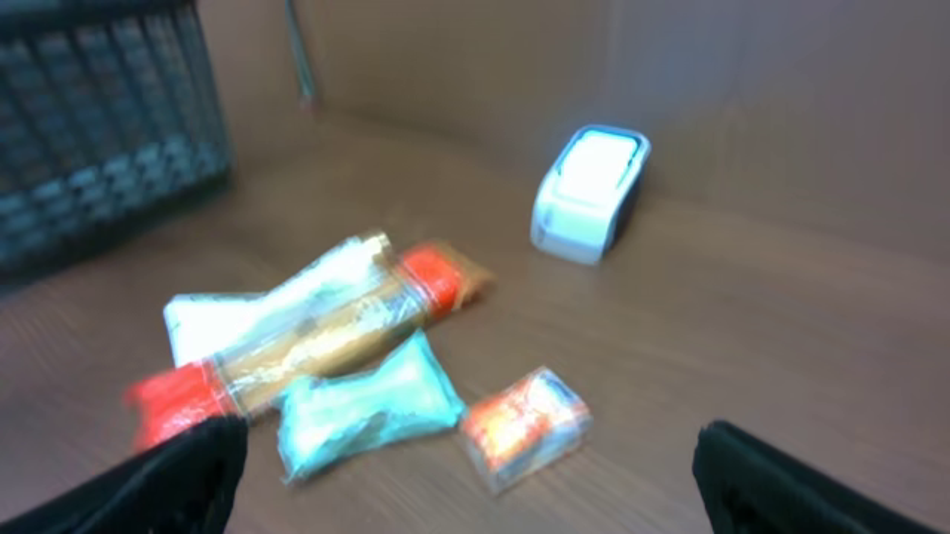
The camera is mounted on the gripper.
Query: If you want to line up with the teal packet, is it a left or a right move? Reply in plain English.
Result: Left, I think.
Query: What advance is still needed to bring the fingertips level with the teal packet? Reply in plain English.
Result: The teal packet is 194 millimeters ahead.
